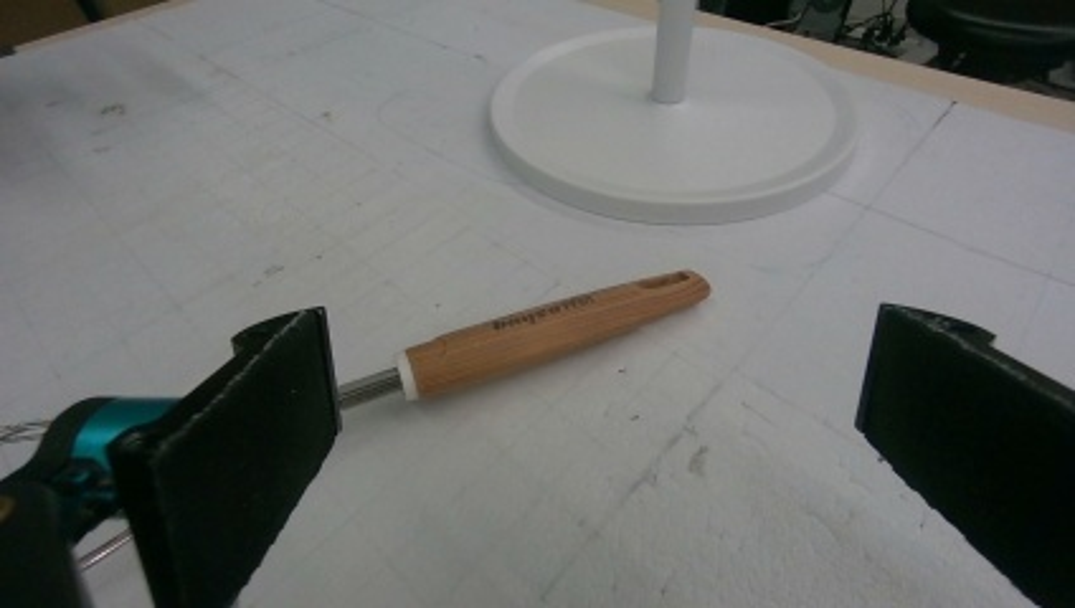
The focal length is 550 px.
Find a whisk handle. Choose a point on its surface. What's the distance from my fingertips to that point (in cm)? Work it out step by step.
Where the fingertips would meet: at (580, 335), depth ~ 11.2 cm
Whisk handle: at (551, 333), depth ~ 19.2 cm
Ahead = object depth - fingertip depth = 19.2 - 11.2 = 8.0 cm
Right of the fingertips ~ -0.4 cm
Down from the fingertips ~ 0.4 cm
Straight-line distance = sqrt(ahead**2 + right**2 + down**2) = sqrt(8.0**2 + (-0.4)**2 + 0.4**2) = 8.0 cm
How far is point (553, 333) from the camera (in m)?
0.192
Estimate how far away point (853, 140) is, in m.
0.279
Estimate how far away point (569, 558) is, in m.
0.152
